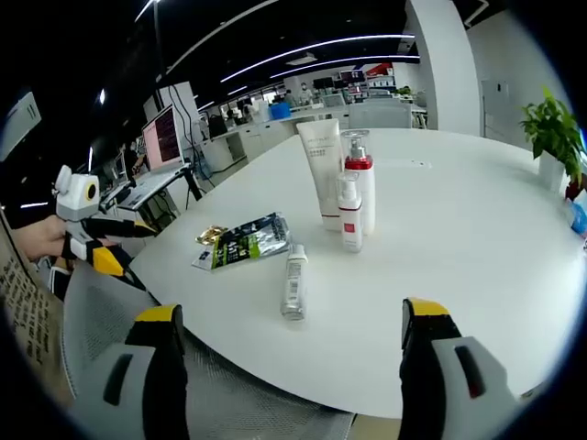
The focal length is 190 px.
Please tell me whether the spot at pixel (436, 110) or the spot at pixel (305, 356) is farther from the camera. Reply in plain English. the spot at pixel (436, 110)
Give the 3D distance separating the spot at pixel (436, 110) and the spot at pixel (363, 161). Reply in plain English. approx 261 cm
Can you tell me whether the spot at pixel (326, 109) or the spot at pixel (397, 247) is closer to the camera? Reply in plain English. That would be the spot at pixel (397, 247).
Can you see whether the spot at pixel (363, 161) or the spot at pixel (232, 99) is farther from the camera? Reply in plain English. That would be the spot at pixel (232, 99).
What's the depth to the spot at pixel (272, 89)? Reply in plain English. Looks like 461 cm.
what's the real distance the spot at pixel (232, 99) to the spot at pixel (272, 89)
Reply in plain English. I get 121 cm.
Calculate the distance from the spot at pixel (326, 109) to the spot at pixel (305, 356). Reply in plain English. 314 cm
